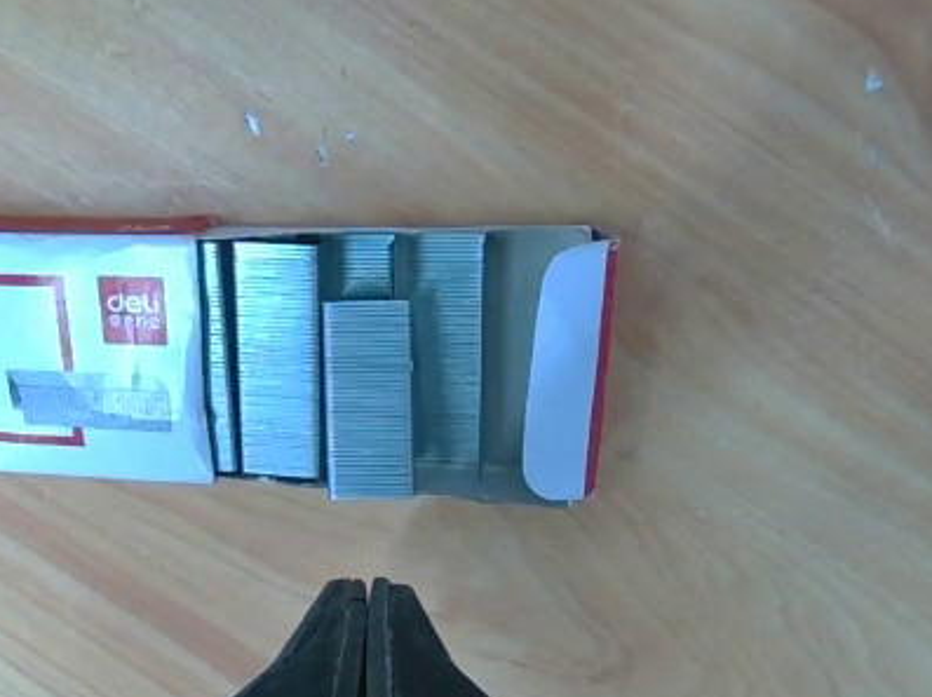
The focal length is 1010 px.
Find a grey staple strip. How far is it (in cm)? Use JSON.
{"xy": [365, 325], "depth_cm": 14.3}
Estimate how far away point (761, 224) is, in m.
0.14
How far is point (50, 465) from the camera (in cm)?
15.9
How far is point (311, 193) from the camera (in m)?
0.15
